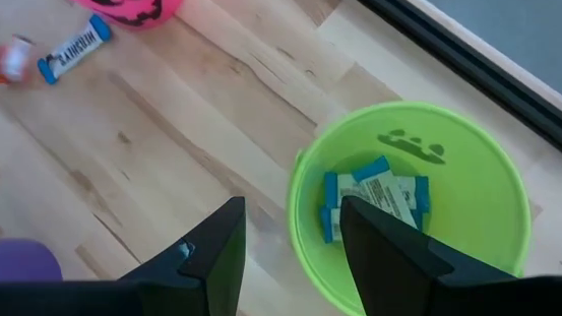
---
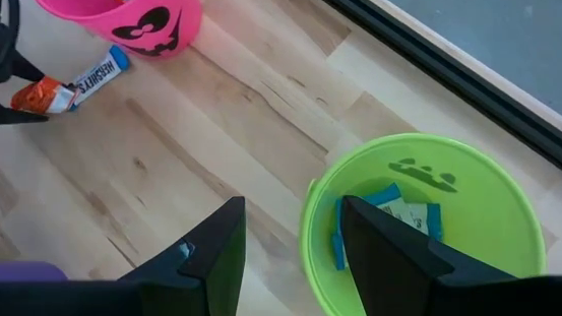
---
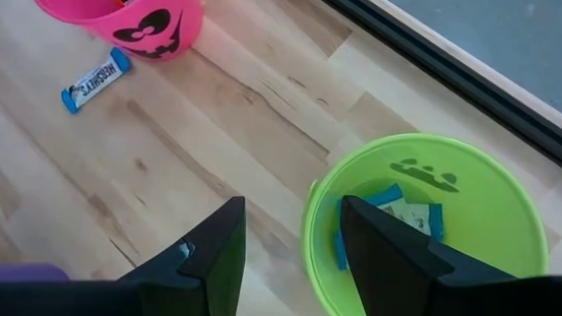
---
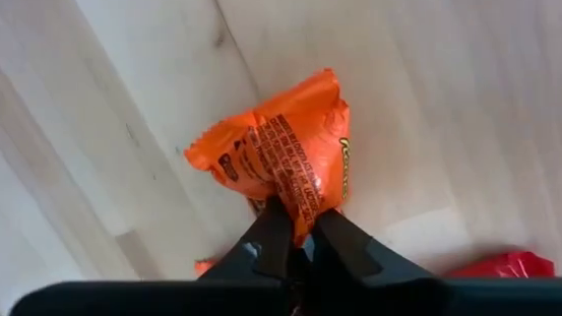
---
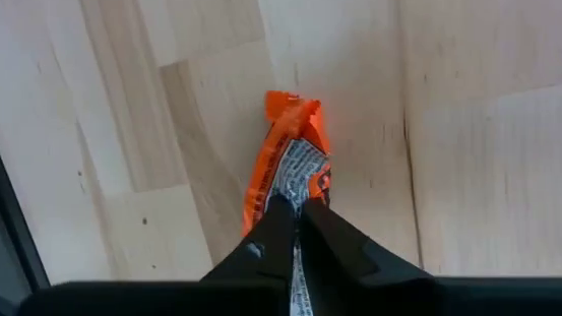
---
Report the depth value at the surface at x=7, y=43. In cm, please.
The distance from the camera to the surface at x=7, y=43 is 13.6cm.
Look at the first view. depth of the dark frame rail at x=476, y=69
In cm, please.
The z-distance from the camera to the dark frame rail at x=476, y=69 is 31.4cm.
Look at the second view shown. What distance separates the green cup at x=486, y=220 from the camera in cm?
The distance from the camera to the green cup at x=486, y=220 comes out to 24.5cm.
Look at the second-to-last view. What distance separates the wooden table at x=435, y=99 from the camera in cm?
The range from the camera to the wooden table at x=435, y=99 is 10.3cm.
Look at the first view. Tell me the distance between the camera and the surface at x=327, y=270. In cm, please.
The depth at the surface at x=327, y=270 is 24.9cm.
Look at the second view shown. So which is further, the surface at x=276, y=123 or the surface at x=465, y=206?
Of the surface at x=276, y=123 and the surface at x=465, y=206, the one with the larger depth is the surface at x=276, y=123.
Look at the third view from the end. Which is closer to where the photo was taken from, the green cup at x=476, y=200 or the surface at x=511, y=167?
In the comparison between the green cup at x=476, y=200 and the surface at x=511, y=167, the closer to the camera is the green cup at x=476, y=200.
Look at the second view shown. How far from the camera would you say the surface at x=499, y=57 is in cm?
The depth of the surface at x=499, y=57 is 116.3cm.
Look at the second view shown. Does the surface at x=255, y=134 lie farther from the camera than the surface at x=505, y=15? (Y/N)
N.
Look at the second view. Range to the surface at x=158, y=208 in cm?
Seen from the camera, the surface at x=158, y=208 lies at a depth of 35.9cm.
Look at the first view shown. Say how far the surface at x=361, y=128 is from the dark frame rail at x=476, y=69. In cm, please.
A string stretched from the surface at x=361, y=128 to the dark frame rail at x=476, y=69 would measure 14.9cm.
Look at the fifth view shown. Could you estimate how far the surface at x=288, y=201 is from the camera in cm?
The camera is separated from the surface at x=288, y=201 by 9.9cm.
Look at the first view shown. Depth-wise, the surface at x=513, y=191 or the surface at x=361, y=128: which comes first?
Of the surface at x=513, y=191 and the surface at x=361, y=128, the camera is closer to the surface at x=513, y=191.
